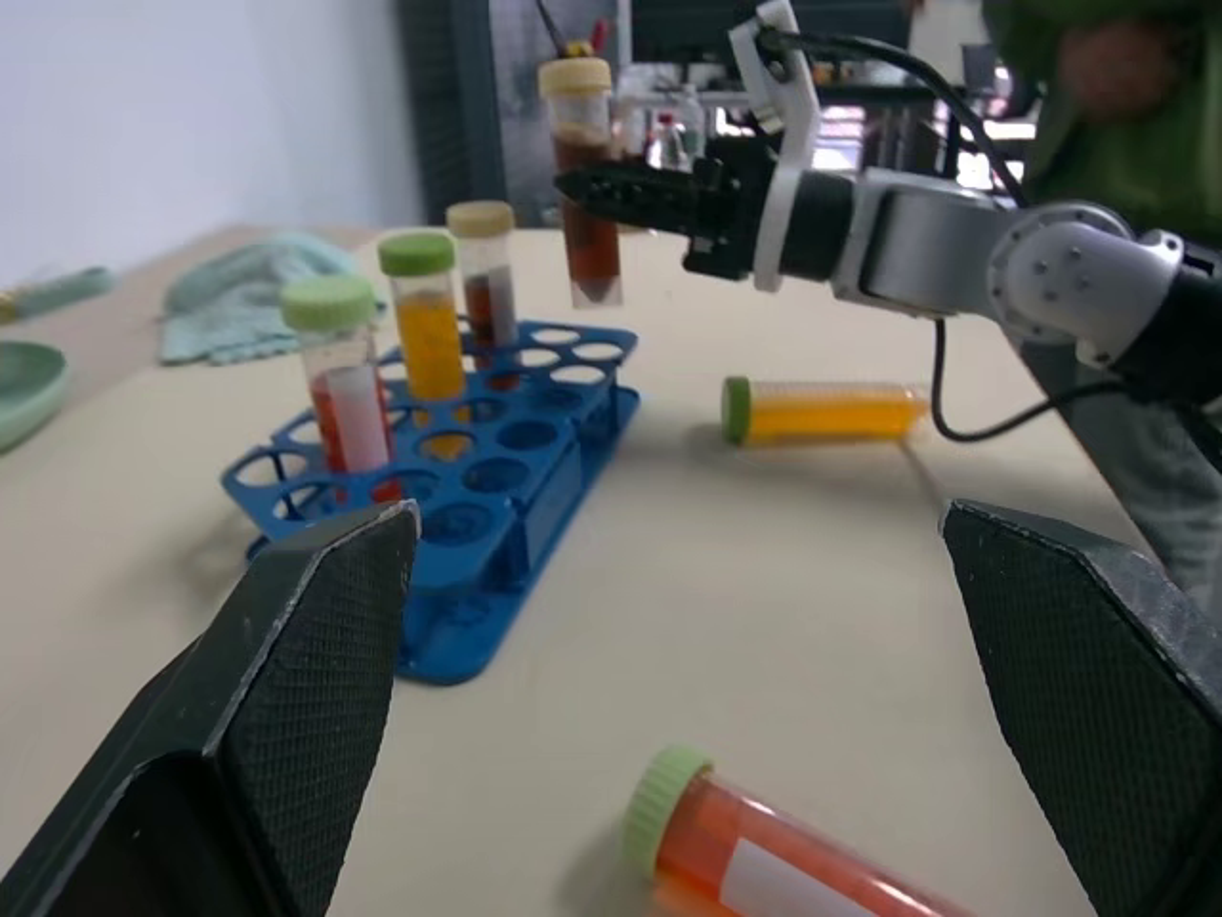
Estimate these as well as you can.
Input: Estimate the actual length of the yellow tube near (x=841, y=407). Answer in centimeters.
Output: Around 10.8 cm long.
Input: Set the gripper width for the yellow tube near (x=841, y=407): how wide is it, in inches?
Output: I'd put it at 1.3 in.
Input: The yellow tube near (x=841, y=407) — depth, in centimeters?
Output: It's 40.5 cm away.
